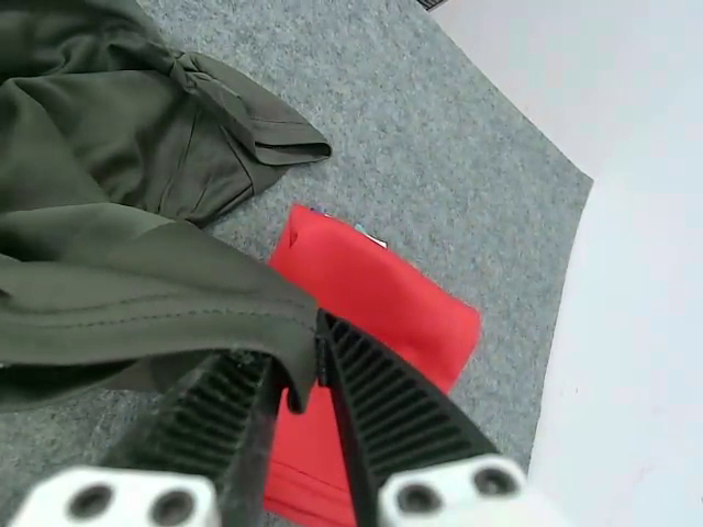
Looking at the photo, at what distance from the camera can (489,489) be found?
0.253 ft

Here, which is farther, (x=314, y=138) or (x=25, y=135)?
(x=314, y=138)

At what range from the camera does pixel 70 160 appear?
0.28m

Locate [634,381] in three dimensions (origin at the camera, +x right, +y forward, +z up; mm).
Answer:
(281, 487, -121)

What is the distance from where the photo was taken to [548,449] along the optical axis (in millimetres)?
520

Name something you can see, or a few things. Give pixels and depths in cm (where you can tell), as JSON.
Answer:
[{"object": "folded red shirt", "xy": [379, 317], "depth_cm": 31.9}, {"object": "olive shirt", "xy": [131, 298]}]

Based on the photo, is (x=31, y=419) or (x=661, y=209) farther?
(x=661, y=209)

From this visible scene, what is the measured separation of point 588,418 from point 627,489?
0.07m

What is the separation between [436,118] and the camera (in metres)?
0.48

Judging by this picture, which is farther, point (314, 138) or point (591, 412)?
point (591, 412)

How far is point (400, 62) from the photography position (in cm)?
45.6

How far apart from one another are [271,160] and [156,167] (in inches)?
3.31

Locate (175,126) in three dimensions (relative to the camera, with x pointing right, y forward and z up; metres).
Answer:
(-0.111, 0.327, 0.085)

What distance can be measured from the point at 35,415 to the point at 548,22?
0.89 m

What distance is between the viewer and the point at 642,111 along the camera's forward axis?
2.029 ft

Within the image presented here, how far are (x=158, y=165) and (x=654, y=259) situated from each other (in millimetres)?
493

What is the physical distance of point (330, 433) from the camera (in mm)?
303

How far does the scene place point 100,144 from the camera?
0.30 m
